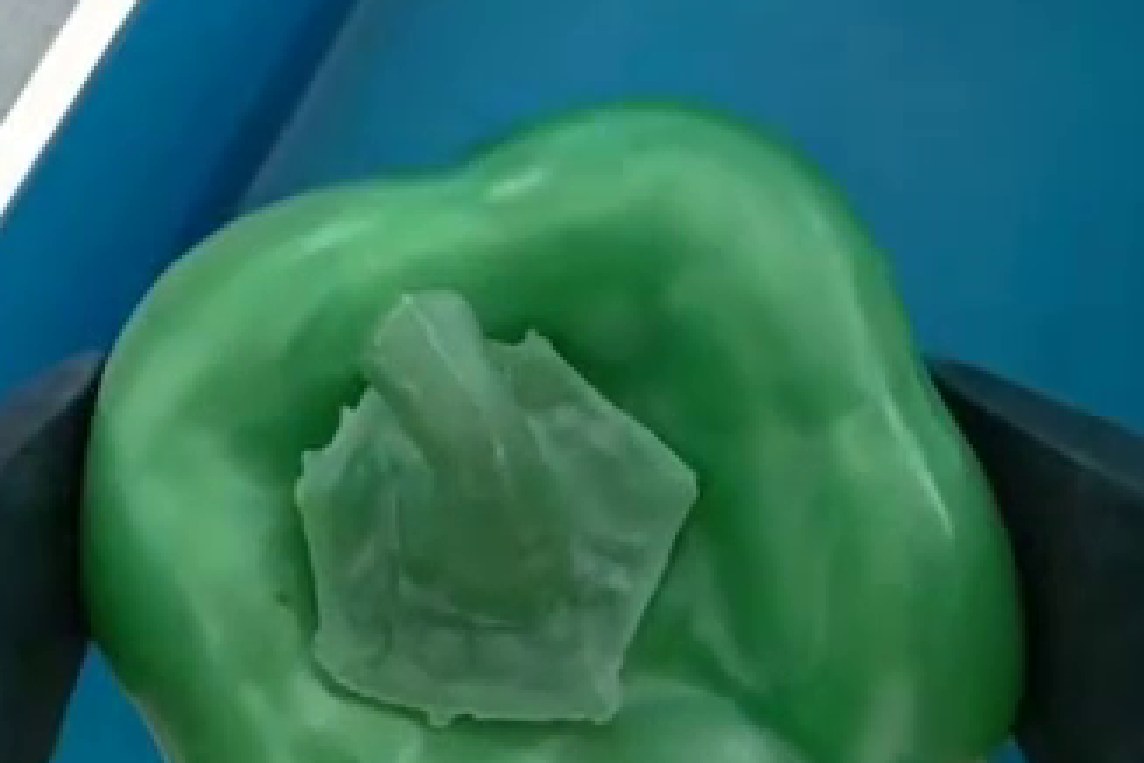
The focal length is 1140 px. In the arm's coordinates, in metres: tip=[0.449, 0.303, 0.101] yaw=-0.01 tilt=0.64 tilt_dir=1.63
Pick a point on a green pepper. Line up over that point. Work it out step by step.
Green pepper: at (634, 236)
Spot straight below the gripper: (514, 416)
Error right in the picture ≈ 0.009 m
Error up in the picture ≈ 0.011 m
Picture right, in the arm's axes = (cos(yaw), sin(yaw)) = (cos(-0.01), sin(-0.01)) = (1.000, -0.010)
Picture up, in the arm's axes = (-sin(yaw), cos(yaw)) = (0.010, 1.000)
Move = error right × picture right + error up × picture up = 0.009 × (1.000, -0.010) + 0.011 × (0.010, 1.000) = (0.009, 0.011) m
Goal = tip + move = (0.449, 0.303) + (0.009, 0.011) = (0.458, 0.314) m
Distance to move = √(0.009² + 0.011²) = 0.014 m
Lined up before moving (within 0.02 m)? 0.014 < 0.02, so yes
